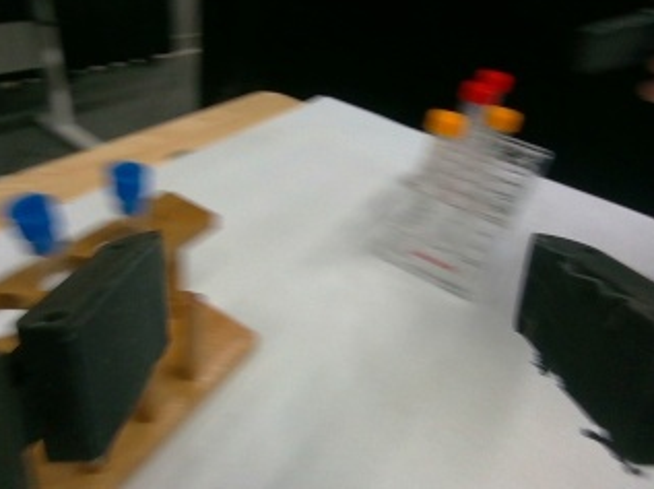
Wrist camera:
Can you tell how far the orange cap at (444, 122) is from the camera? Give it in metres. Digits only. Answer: 0.294
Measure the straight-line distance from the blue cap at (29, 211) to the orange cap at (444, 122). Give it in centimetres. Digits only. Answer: 24.4
